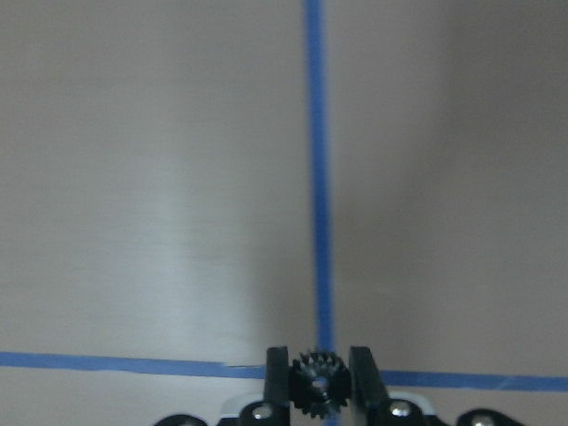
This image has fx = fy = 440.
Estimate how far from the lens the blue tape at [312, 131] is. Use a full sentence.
The blue tape at [312, 131] is at a depth of 243 millimeters.
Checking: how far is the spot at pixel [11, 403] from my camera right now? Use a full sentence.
From the lens, the spot at pixel [11, 403] is about 285 millimeters away.
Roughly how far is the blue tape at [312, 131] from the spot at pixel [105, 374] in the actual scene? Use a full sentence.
distance from the blue tape at [312, 131] to the spot at pixel [105, 374] is roughly 199 millimeters
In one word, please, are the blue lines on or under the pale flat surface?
On
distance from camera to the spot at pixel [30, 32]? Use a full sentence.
The range from the camera to the spot at pixel [30, 32] is 239 millimeters.
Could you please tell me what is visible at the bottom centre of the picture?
A black robot gripper
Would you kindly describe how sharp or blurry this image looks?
The image is rather soft and blurry overall.
